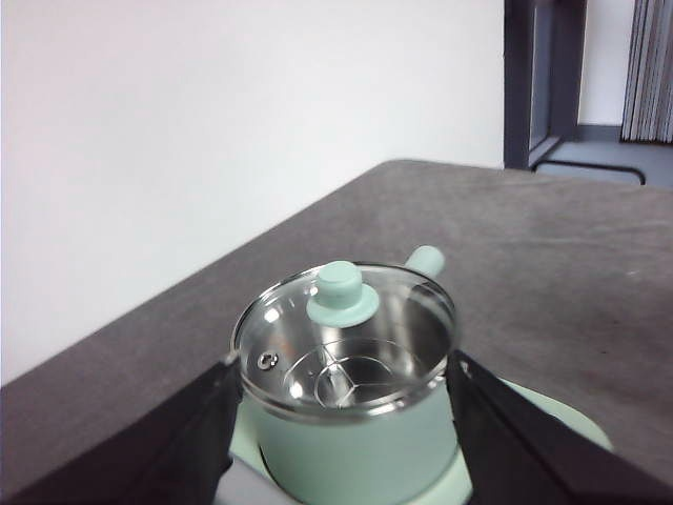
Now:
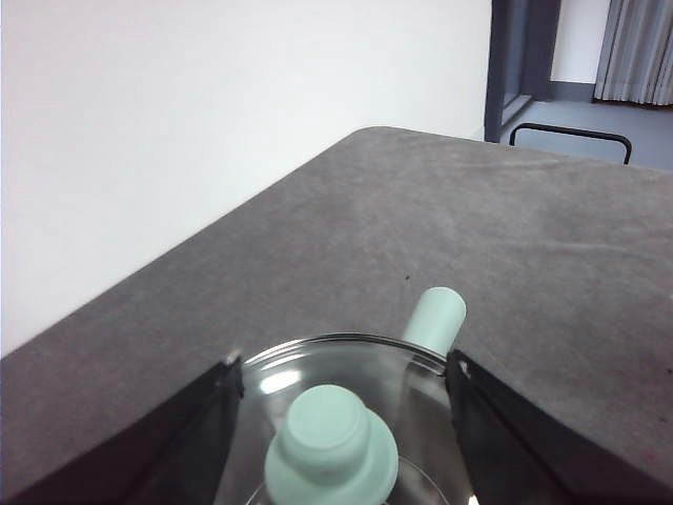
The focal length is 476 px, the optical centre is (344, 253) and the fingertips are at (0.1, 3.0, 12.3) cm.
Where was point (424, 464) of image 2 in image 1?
[412, 350]
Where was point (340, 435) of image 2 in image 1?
[345, 278]
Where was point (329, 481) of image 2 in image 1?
[340, 305]
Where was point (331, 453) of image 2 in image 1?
[341, 284]
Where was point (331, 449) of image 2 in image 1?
[341, 282]
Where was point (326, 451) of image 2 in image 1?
[338, 283]
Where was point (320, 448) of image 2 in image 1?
[335, 281]
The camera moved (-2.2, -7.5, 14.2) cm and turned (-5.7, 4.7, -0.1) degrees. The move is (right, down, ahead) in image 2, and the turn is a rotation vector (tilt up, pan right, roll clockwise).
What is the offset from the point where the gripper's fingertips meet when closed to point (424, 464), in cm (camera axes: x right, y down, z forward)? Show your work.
Match in image 1: (412, 350)
Lens distortion: small
Corrected for the turn = (412, 350) rotated by (5.7, -4.7, 0.1) degrees = (372, 301)
Disparity in y = 301 − 464 = -163 px
Pixels from centre = 301 − 253 = 48 px
Depth = (focal length × move down − pixels from centre × move ahead) / disparity = (476 × (-7.5) − 48 × 14.2) / (-163) = (-3570 − 681.6) / (-163) = -4251.6 / (-163) = 26.1 cm
Right of the camera = (x − centre x) × depth / focal length = (424 − 344) × 26.1 / 476 = 4.4 cm
Down from the camera = (y − centre y) × depth / focal length = (464 − 253) × 26.1 / 476 = 11.6 cm
From the fingertips = (right, down, depth) − fingertips = (4.4, 11.6, 26.1) − (0.1, 3.0, 12.3) = (4.3, 8.6, 13.8) cm
Would the fingertips close on that exact spot? no
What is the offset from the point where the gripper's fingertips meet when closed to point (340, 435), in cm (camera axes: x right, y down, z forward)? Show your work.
Match in image 1: (345, 278)
Lens distortion: small
Corrected for the turn = (345, 278) rotated by (5.7, -4.7, 0.1) degrees = (306, 231)
Disparity in y = 231 − 435 = -204 px
Pixels from centre = 231 − 253 = -22 px
Depth = (focal length × move down − pixels from centre × move ahead) / disparity = (476 × (-7.5) − (-22) × 14.2) / (-204) = (-3570 − (-312.4)) / (-204) = -3257.6 / (-204) = 16.0 cm
Right of the camera = (x − centre x) × depth / focal length = (340 − 344) × 16.0 / 476 = -0.1 cm
Down from the camera = (y − centre y) × depth / focal length = (435 − 253) × 16.0 / 476 = 6.1 cm
From the fingertips = (right, down, depth) − fingertips = (-0.1, 6.1, 16.0) − (0.1, 3.0, 12.3) = (-0.2, 3.1, 3.7) cm
Would the fingertips close on that exact spot? no
